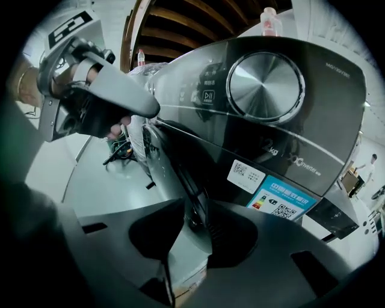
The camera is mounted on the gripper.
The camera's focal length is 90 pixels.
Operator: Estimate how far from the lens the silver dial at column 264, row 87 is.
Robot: Approximately 4.7 cm.
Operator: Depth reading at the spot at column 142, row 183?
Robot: 89.4 cm, roughly.
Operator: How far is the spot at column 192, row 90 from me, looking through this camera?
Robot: 11.4 cm, roughly.
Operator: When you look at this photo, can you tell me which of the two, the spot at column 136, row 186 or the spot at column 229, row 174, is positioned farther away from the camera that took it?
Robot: I think the spot at column 136, row 186.
